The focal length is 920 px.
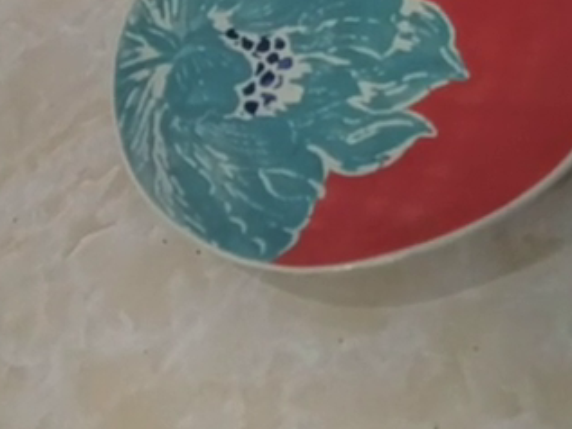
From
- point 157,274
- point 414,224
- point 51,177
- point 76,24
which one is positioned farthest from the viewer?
point 76,24

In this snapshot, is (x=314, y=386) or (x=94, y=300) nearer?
(x=314, y=386)

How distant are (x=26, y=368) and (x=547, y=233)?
20.7 centimetres

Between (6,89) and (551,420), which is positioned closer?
(551,420)

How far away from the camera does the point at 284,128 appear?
1.124 ft

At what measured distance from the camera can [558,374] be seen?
274mm

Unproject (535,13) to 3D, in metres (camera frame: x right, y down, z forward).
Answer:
(0.088, -0.069, 0.315)

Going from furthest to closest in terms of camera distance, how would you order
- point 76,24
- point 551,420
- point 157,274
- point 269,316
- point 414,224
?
point 76,24 → point 157,274 → point 269,316 → point 414,224 → point 551,420

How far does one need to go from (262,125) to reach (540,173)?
0.374 feet

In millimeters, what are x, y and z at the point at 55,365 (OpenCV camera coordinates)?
(-90, 60, 354)

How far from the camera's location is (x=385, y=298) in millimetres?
309

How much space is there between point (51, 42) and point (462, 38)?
216mm

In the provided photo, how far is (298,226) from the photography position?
312mm

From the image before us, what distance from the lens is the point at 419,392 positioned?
0.29 metres

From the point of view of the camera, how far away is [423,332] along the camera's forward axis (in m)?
0.30

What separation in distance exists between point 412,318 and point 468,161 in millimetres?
54

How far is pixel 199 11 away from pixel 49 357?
0.16 meters

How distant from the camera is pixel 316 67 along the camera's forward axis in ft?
1.14

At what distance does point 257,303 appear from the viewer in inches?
12.95

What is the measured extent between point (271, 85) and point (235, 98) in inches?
0.62

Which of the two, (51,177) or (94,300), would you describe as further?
(51,177)

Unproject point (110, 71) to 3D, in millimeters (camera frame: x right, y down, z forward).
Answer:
(-80, -66, 415)

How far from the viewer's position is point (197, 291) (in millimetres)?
341
